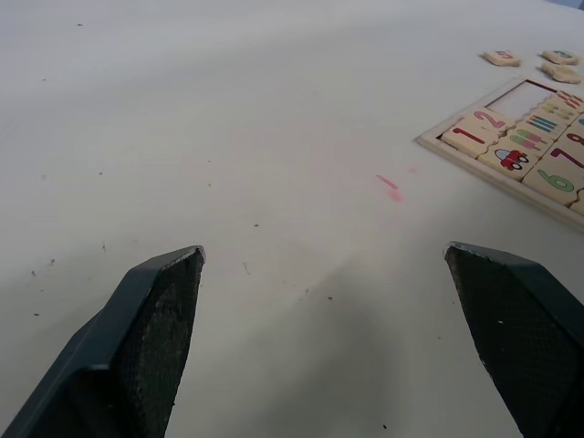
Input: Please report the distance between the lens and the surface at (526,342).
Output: The surface at (526,342) sits about 69 mm away.
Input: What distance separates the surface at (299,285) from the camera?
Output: That's 143 mm.
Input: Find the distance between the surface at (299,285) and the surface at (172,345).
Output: Around 72 mm, point to point.
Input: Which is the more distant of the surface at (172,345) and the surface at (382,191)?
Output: the surface at (382,191)
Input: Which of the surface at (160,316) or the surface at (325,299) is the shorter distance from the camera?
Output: The closer one is the surface at (160,316).
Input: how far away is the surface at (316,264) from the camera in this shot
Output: Somewhere near 152 mm.
